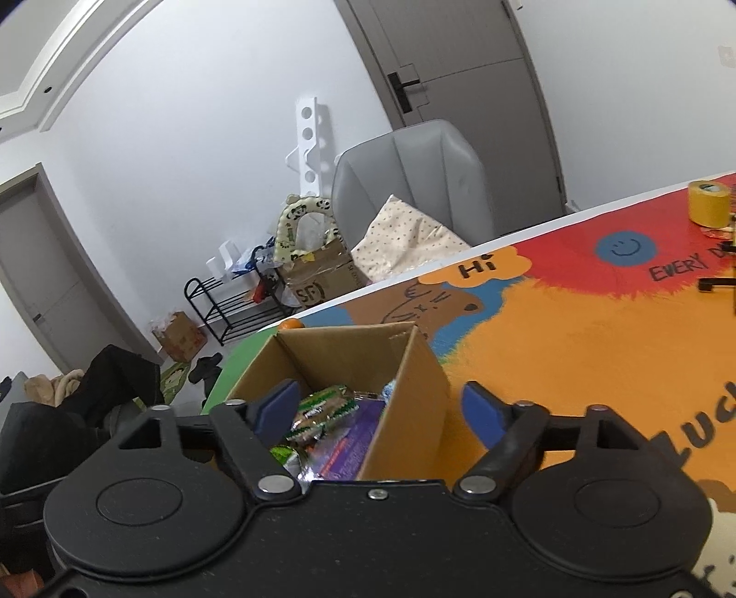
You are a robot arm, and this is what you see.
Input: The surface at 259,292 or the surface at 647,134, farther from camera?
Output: The surface at 259,292.
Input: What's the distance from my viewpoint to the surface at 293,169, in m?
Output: 1.80 meters.
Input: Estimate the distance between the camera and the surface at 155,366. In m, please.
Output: 1.39 meters.
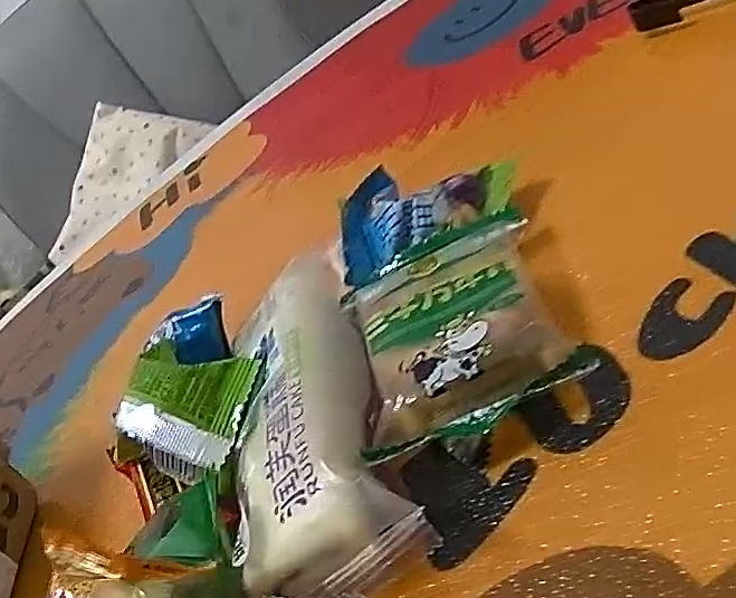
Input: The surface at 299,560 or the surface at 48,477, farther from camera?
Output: The surface at 48,477.
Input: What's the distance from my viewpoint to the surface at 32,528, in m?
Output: 0.33 meters.
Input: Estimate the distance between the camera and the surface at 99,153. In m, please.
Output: 1.03 meters.
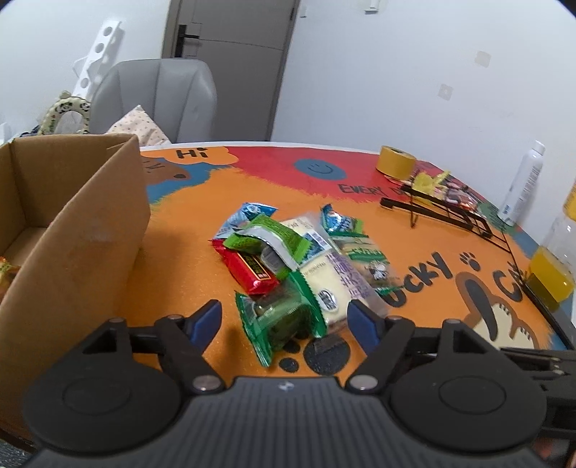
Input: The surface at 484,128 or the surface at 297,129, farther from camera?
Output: The surface at 297,129.
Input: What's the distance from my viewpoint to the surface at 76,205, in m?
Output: 0.10 meters.
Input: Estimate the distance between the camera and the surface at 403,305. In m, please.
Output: 0.23 meters.
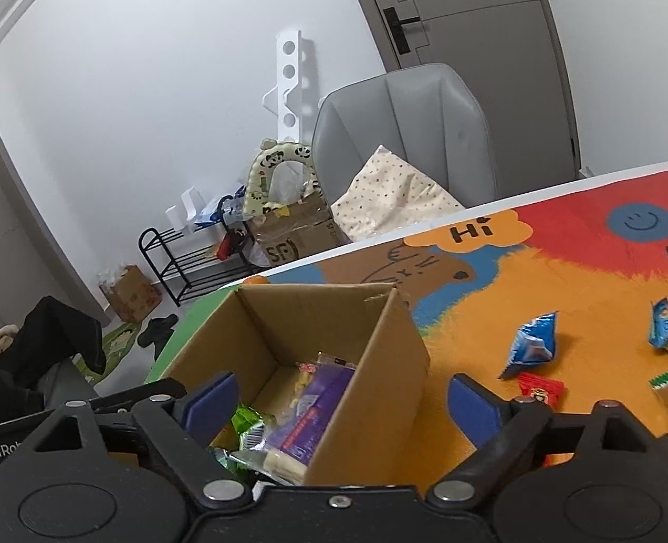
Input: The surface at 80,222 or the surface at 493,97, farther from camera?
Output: The surface at 80,222.
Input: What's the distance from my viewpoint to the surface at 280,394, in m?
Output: 0.35 meters.
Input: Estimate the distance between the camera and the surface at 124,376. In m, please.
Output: 1.95 meters.
